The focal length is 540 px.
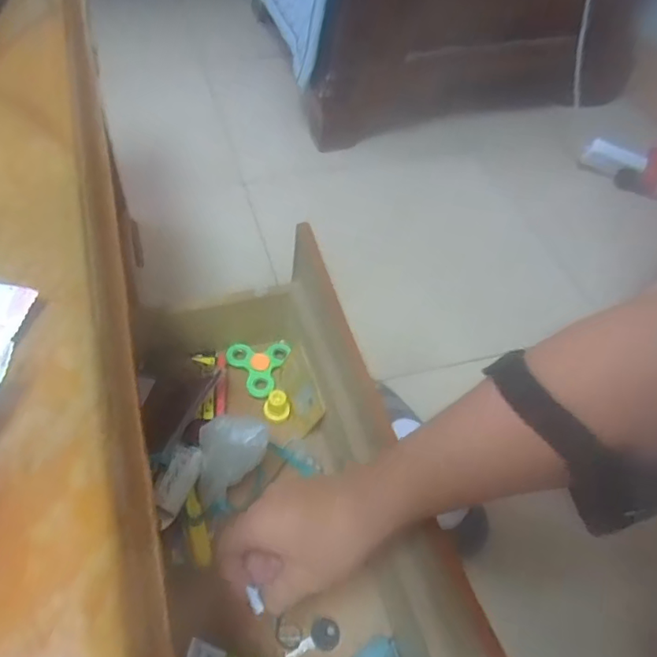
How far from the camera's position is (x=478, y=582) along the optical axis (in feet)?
2.125

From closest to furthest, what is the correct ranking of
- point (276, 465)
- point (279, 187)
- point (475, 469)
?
point (475, 469), point (276, 465), point (279, 187)

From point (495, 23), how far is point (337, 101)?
546 mm

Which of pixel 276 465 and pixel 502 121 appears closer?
pixel 276 465

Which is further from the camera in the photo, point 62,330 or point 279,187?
point 279,187

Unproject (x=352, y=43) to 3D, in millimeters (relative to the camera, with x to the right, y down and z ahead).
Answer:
(42, -520, 969)

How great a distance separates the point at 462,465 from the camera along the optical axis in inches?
12.51

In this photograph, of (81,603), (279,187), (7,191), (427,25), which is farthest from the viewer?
(427,25)

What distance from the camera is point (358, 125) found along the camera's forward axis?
3.590ft

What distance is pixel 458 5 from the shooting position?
117.8 centimetres

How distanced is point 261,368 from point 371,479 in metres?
0.263

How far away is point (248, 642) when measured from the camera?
427 millimetres

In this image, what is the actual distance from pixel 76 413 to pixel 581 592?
0.622 m

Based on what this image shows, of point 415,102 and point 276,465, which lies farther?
point 415,102

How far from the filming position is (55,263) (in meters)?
0.255

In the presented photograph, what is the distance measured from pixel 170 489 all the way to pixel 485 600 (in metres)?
0.400

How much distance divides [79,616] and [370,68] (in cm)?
103.4

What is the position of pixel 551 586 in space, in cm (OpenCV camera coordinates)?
(24.6, 28.7, 63.9)

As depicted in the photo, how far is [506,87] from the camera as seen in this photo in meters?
1.244

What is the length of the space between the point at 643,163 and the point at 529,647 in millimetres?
965

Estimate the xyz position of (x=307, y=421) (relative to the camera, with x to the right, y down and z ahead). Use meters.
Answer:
(-0.022, 0.089, 0.528)

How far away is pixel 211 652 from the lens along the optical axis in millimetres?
351

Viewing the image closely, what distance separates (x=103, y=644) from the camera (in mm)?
167
